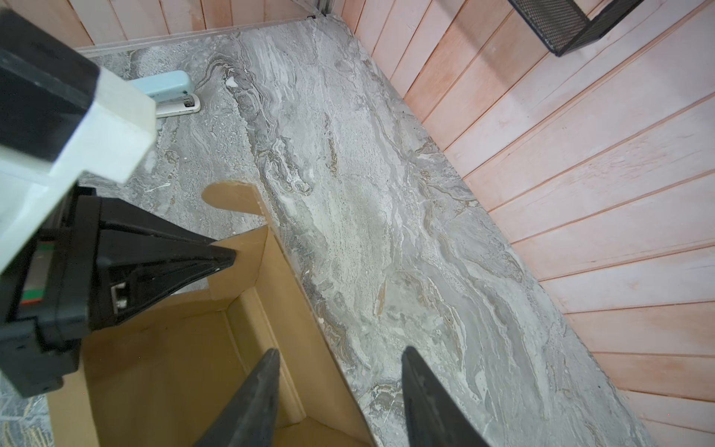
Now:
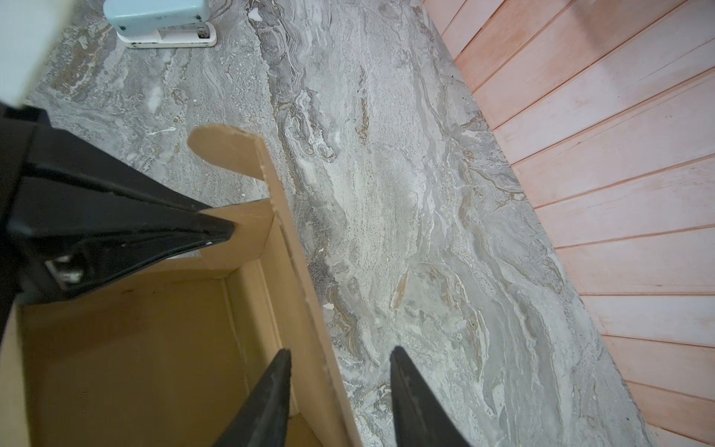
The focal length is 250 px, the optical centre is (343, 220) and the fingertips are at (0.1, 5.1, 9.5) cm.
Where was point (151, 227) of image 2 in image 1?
[179, 257]
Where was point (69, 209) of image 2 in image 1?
[130, 246]
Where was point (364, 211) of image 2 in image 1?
[341, 233]
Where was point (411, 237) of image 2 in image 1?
[385, 250]
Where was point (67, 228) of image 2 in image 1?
[130, 259]
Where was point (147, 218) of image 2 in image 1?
[177, 250]
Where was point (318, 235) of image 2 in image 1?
[304, 259]
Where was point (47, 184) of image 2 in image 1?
[114, 233]
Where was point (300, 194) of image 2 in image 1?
[284, 226]
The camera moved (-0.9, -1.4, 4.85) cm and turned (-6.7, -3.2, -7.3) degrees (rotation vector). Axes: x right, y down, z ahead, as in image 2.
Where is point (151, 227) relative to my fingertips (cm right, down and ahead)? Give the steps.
Match in image 1: (179, 257)
Lens distortion: small
Without the rotation = (179, 257) rotated by (6.7, 3.2, 7.3) degrees = (198, 207)
Shift in x = 198 − 151 = 47 px
Pixels from centre = 198 − 343 = -145 px
Depth = (focal length × move right − pixels from centre × move ahead) ÷ shift = (250 × (-0.9) − (-145) × 4.85) ÷ 47 = (-225 − (-703.25)) ÷ 47 = 478.25 ÷ 47 = 10.2 cm
Right of the camera = (x − centre x) × depth ÷ focal length = (151 − 343) × 10.2 ÷ 250 = -7.8 cm
Down from the camera = (y − centre y) × depth ÷ focal length = (227 − 220) × 10.2 ÷ 250 = 0.3 cm
Offset = (right, down, depth) − fingertips = (-7.8, 0.3, 10.2) − (0.1, 5.1, 9.5) = (-7.9, -4.8, 0.7) cm
Between the fingers? no
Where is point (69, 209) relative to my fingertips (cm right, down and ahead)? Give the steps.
Match in image 1: (130, 246)
Lens distortion: small
Without the rotation = (130, 246) rotated by (6.7, 3.2, 7.3) degrees = (153, 191)
Shift in x = 153 − 69 = 84 px
Pixels from centre = 153 − 343 = -190 px
Depth = (focal length × move right − pixels from centre × move ahead) ÷ shift = (250 × (-0.9) − (-190) × 4.85) ÷ 84 = (-225 − (-921.5)) ÷ 84 = 696.5 ÷ 84 = 8.3 cm
Right of the camera = (x − centre x) × depth ÷ focal length = (69 − 343) × 8.3 ÷ 250 = -9.1 cm
Down from the camera = (y − centre y) × depth ÷ focal length = (209 − 220) × 8.3 ÷ 250 = -0.4 cm
Offset = (right, down, depth) − fingertips = (-9.1, -0.4, 8.3) − (0.1, 5.1, 9.5) = (-9.2, -5.5, -1.2) cm
Between the fingers? no
